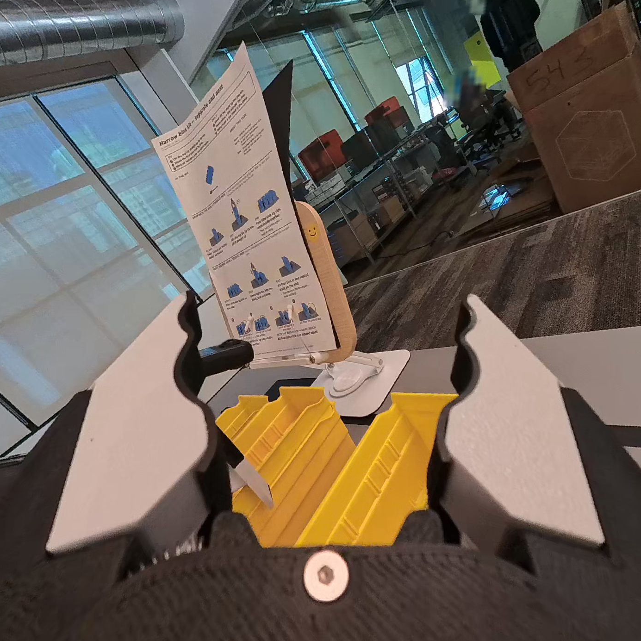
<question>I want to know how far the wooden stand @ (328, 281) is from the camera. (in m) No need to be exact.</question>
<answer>0.5</answer>
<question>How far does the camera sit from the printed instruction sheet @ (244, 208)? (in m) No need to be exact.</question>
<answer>0.6</answer>
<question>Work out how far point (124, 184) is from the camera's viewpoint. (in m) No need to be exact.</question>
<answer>3.3</answer>
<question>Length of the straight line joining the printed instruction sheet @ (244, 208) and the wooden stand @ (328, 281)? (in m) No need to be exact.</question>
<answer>0.2</answer>
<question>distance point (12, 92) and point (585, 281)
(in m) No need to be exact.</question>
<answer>4.0</answer>
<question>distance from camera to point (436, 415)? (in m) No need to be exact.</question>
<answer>0.4</answer>
